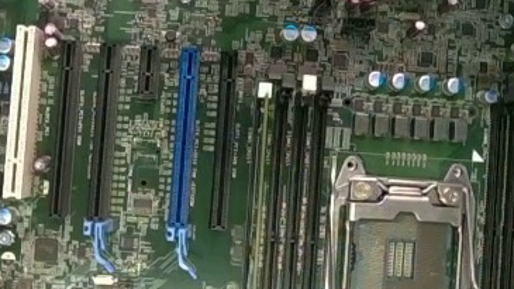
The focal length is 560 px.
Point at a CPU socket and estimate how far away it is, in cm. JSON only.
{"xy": [402, 284], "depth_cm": 28.9}
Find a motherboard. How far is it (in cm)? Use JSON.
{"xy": [199, 150], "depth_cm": 29.2}
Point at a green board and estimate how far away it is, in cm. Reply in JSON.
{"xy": [235, 13], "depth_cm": 29.4}
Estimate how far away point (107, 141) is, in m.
0.283
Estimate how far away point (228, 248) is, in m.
0.290
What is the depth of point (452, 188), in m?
0.289
